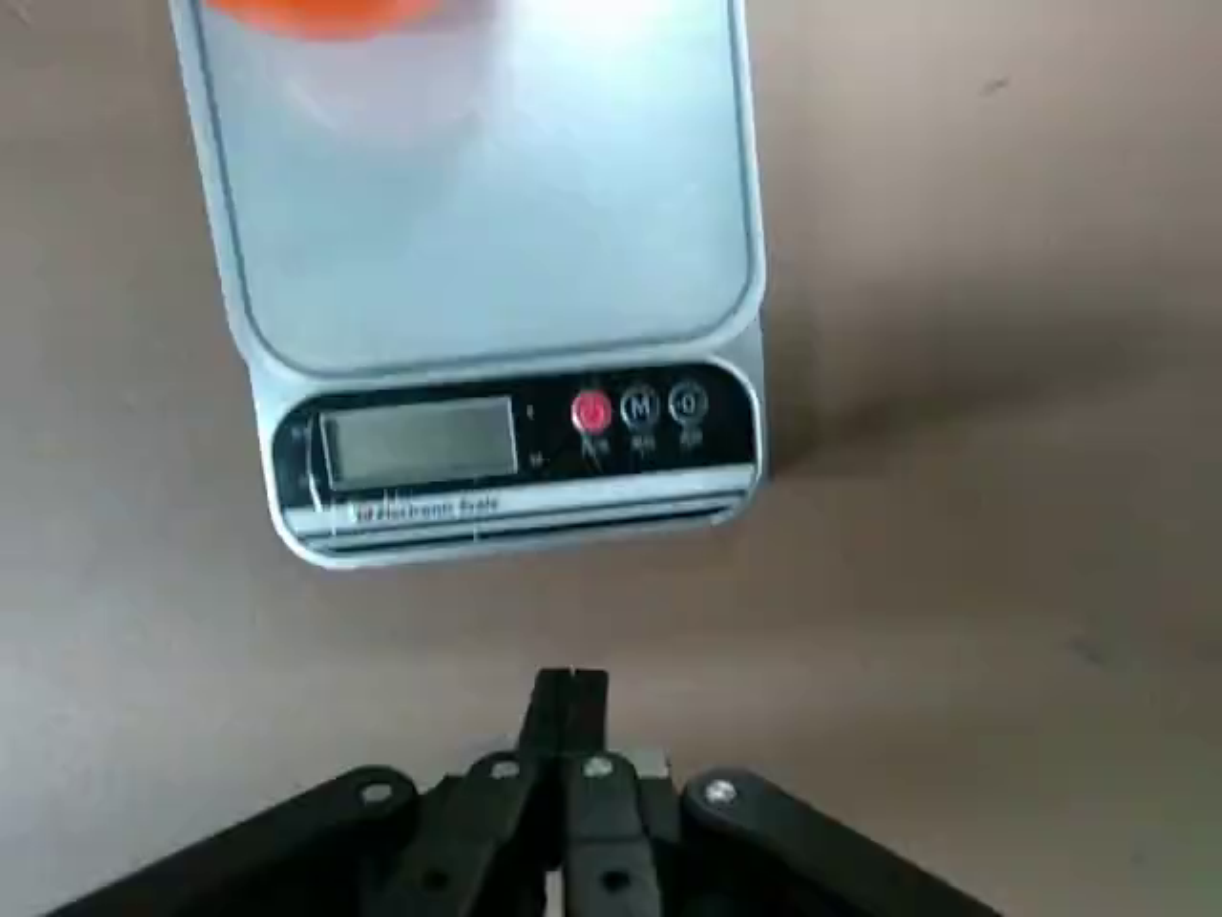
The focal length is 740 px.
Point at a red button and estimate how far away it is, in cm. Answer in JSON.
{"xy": [590, 411], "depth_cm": 22.1}
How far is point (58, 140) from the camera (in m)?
0.213
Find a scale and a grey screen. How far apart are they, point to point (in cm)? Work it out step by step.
Scale: at (499, 230), depth ≈ 19.6 cm
Grey screen: at (422, 442), depth ≈ 21.7 cm
Difference in the image plane ≈ 6.1 cm
Depth difference = 21.7 − 19.6 = 2.1 cm
Total distance = √(difference in the image plane² + depth difference²) = √(6.1² + 2.1²) = 6.5 cm
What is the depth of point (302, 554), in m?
0.218
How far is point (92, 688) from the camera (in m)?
0.234
